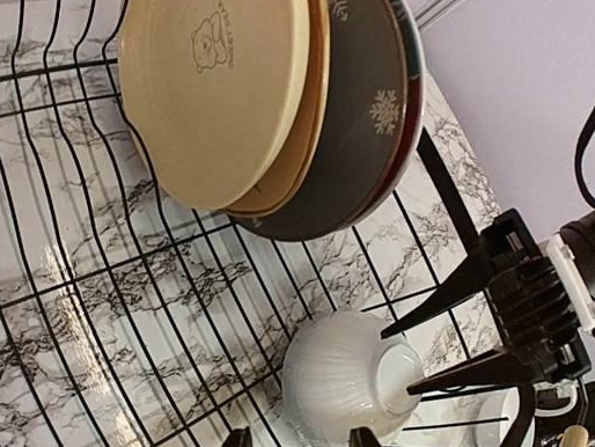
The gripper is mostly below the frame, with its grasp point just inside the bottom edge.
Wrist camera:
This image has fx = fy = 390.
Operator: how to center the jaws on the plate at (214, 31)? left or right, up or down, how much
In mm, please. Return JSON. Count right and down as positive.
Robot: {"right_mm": -49, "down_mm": -115}
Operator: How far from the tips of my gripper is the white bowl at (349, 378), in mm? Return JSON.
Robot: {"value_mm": 164}
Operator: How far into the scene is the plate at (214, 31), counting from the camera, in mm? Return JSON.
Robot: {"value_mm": 195}
